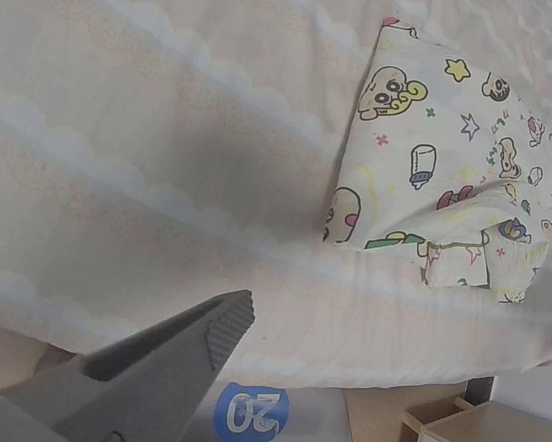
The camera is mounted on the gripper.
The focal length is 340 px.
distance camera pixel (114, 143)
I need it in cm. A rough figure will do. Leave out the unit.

18

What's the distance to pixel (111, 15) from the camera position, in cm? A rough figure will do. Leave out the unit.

16

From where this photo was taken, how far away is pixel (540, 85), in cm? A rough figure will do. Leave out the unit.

35

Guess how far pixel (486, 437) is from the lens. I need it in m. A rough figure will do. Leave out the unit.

0.73

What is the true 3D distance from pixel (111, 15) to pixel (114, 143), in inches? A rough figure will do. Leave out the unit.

3

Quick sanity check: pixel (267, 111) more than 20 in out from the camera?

nope

